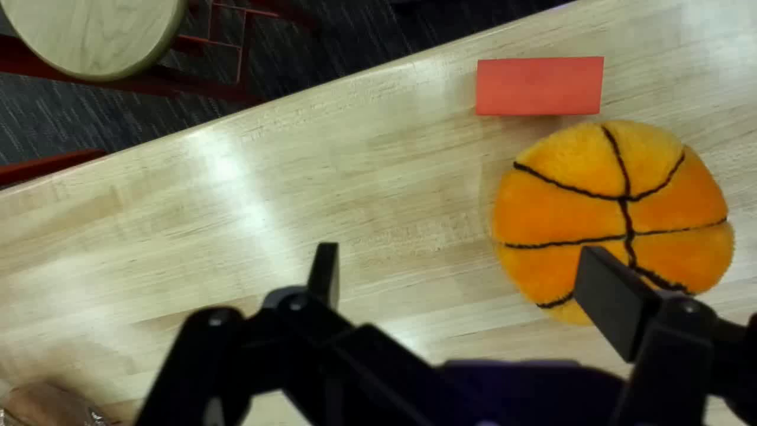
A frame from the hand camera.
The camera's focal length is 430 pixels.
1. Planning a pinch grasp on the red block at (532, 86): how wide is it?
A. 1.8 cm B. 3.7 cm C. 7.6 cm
B
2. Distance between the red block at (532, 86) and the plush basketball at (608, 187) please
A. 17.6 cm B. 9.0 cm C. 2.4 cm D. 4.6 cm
B
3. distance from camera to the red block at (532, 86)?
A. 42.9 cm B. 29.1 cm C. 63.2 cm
B
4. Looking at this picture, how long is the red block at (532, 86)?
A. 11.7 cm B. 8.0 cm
B
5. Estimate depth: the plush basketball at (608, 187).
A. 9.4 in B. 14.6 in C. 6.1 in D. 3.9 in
A
